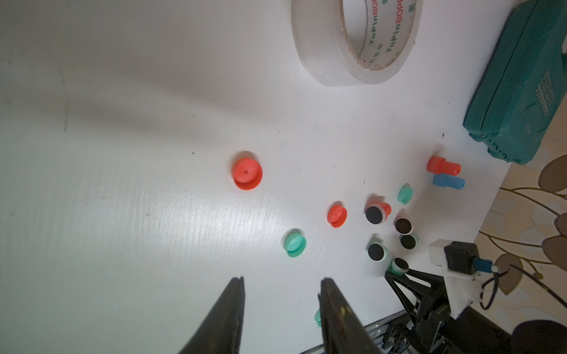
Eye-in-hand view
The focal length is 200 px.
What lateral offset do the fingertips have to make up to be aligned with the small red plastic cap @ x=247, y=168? left: 3.1 centimetres
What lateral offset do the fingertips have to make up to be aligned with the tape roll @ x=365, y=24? right: 7.9 centimetres
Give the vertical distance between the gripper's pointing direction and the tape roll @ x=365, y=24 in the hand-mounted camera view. up: 12.5 centimetres
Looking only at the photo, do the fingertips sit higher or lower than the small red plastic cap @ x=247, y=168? lower
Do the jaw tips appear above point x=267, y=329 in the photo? yes
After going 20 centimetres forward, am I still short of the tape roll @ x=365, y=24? no
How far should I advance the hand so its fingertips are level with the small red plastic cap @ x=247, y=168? approx. 9.5 centimetres
